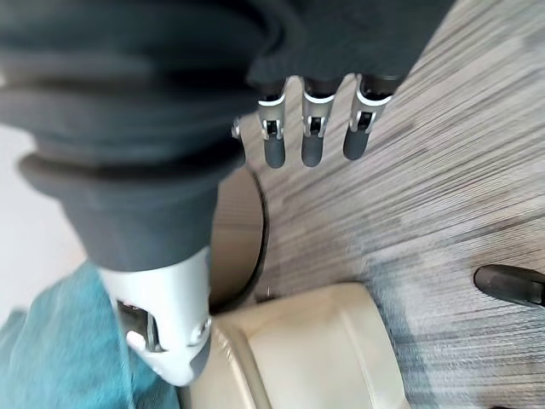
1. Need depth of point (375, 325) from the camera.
About 58.0 cm.
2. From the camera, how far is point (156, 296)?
About 8.9 cm.
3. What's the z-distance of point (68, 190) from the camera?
About 5.3 cm.
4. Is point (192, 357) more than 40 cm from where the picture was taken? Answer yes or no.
No.
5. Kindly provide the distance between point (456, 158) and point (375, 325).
About 40.2 cm.
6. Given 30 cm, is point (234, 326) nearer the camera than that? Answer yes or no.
No.
